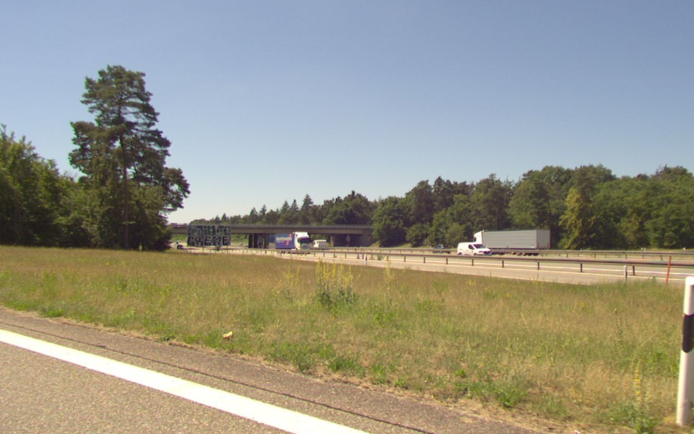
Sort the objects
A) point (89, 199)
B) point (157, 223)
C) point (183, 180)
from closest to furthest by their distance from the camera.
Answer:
1. point (89, 199)
2. point (157, 223)
3. point (183, 180)

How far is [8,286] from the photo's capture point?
41.8ft

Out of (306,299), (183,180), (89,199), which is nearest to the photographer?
(306,299)

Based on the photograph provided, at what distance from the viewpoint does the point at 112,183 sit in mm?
55208

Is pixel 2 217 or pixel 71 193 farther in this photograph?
pixel 71 193

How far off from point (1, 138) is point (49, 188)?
7562mm

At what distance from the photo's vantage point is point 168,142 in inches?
2218

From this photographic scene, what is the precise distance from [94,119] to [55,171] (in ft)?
23.6

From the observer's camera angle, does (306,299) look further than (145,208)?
No

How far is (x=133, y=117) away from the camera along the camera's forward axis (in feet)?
193

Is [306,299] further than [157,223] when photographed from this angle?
No

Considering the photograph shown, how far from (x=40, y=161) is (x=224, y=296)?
55320mm

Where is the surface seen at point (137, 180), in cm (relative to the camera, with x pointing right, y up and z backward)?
(-2544, 435, -7218)

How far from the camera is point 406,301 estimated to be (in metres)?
10.6

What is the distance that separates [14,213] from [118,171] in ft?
43.7

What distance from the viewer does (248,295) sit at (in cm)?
1092

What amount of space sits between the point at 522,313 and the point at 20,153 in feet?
175

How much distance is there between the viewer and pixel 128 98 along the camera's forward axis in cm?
5550

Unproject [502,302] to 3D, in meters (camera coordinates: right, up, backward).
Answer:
(3.16, -1.68, -11.88)

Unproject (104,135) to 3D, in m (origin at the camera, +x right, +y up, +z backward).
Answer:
(-21.42, 7.00, -52.65)

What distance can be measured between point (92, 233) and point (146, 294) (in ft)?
160

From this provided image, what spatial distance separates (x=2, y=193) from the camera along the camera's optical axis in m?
49.9

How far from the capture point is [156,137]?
5740cm
